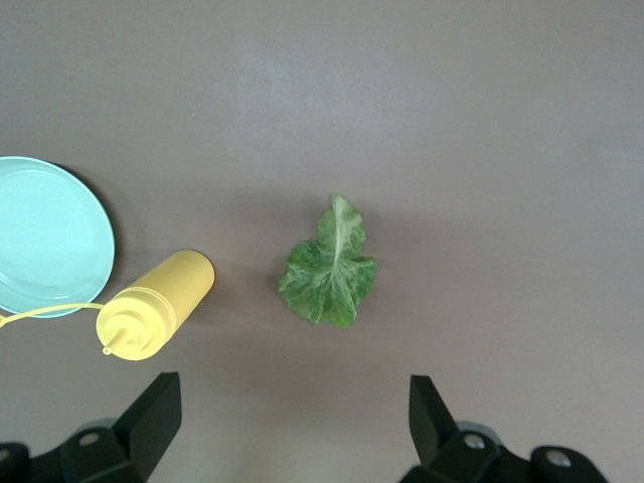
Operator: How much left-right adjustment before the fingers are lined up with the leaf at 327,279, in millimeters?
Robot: right by 18 mm
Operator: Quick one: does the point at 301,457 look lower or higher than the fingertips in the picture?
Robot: lower
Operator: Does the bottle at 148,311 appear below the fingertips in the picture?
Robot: no
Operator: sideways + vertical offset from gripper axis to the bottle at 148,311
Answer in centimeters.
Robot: left by 14.4 cm, down by 2.2 cm
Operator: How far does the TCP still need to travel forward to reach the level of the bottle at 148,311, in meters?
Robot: 0.181 m
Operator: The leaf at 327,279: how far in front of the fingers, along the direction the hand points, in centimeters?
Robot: 32.6 cm
